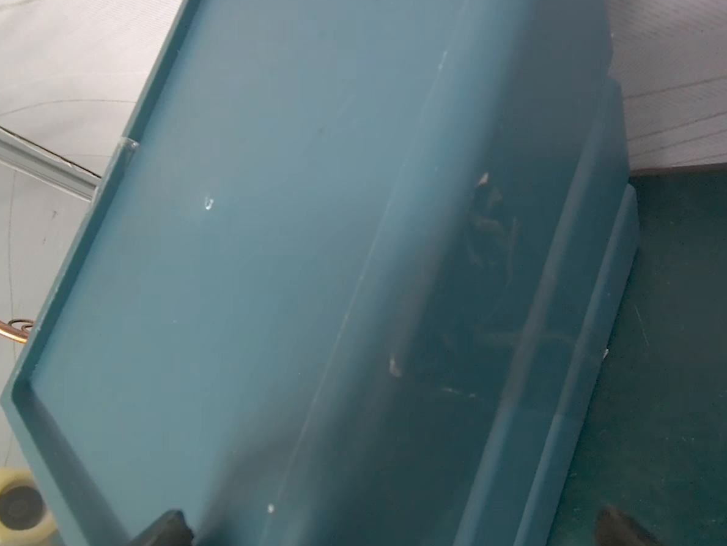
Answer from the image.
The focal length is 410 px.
Depth estimate for the point at (x=672, y=499), please. Use a full sentence. Answer: The camera's distance to the point at (x=672, y=499) comes out to 8.3 inches.
Depth estimate for the point at (x=362, y=25), please. Use a full sentence. Answer: The camera's distance to the point at (x=362, y=25) comes out to 5.2 inches.
Depth estimate for the point at (x=498, y=111), please. Use a full sentence. Answer: The camera's distance to the point at (x=498, y=111) comes out to 3.9 inches.
Depth estimate for the point at (x=362, y=40), please. Use a full sentence. Answer: The camera's distance to the point at (x=362, y=40) comes out to 5.1 inches.
Depth estimate for the point at (x=328, y=321), please. Use a full sentence. Answer: The camera's distance to the point at (x=328, y=321) comes out to 4.0 inches.
Depth estimate for the point at (x=677, y=68), please. Use a full sentence. Answer: The camera's distance to the point at (x=677, y=68) comes out to 8.2 inches.
Depth to the point at (x=363, y=300), please. Use a full sentence. Answer: The point at (x=363, y=300) lies at roughly 3.6 inches from the camera.
dist the point at (x=362, y=40) to the point at (x=328, y=321)? Use a full sentence. Answer: Taking depth into account, the point at (x=362, y=40) and the point at (x=328, y=321) are 3.2 inches apart.
